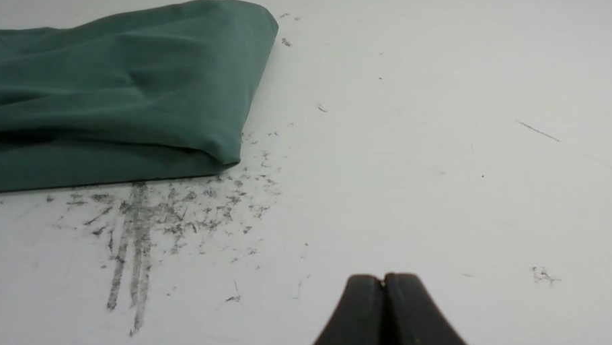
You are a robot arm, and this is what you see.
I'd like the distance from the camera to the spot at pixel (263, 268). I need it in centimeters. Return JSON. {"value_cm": 34.1}
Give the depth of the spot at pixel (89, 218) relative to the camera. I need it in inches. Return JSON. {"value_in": 15.1}
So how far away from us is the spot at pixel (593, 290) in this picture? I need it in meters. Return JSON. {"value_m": 0.315}
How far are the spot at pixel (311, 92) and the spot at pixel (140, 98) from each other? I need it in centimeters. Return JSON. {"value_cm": 14.1}
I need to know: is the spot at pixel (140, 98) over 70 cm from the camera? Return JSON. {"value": false}
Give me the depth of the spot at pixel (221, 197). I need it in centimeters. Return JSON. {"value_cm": 39.4}
